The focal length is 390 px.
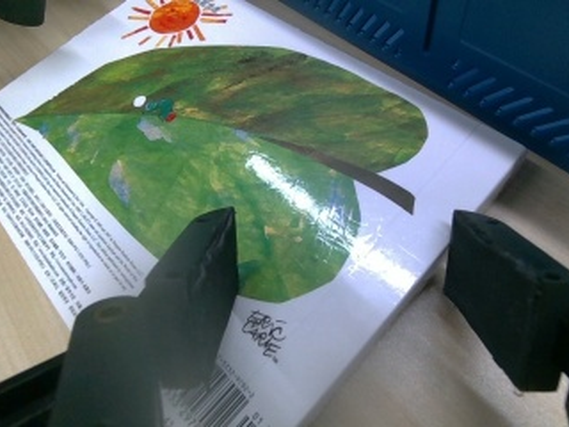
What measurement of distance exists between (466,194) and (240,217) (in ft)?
0.189

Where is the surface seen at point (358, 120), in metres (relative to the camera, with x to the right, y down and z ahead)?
(0.022, -0.028, 0.113)

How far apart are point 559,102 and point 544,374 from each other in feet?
0.264

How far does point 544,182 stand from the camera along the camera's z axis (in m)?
0.120

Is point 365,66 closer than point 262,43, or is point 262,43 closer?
point 365,66

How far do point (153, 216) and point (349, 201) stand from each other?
5.4 cm

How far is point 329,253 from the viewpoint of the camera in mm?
92

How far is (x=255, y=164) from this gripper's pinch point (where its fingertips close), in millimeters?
32

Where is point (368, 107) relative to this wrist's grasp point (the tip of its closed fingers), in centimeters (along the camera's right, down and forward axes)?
(1.0, -3.8, 0.4)

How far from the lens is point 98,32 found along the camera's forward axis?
0.584 feet

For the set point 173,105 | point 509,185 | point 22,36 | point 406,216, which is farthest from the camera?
point 22,36

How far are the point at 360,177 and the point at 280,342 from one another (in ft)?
0.150

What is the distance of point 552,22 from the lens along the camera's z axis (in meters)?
0.092

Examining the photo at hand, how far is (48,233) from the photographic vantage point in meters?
0.117

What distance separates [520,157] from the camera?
4.35 inches

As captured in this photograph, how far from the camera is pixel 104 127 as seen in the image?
0.491 ft

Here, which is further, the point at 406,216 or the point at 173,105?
the point at 173,105

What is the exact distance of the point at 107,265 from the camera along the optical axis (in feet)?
0.340

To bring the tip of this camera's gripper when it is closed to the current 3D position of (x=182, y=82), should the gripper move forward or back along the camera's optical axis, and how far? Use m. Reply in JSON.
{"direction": "forward", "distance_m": 0.042}

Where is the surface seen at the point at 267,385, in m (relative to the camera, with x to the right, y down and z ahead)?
(-0.003, 0.037, 0.083)

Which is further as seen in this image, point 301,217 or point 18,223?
point 18,223

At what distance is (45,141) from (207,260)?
11.7 cm

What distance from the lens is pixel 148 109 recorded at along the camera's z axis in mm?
149

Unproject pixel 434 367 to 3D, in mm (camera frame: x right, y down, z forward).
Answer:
(41, 42, 103)

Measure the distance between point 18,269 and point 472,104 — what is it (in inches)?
6.68

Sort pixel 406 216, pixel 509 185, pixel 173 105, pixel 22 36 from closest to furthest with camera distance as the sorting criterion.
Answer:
pixel 406 216, pixel 509 185, pixel 173 105, pixel 22 36

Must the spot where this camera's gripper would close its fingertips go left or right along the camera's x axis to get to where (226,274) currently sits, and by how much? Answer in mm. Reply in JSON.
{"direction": "left", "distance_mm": 28}
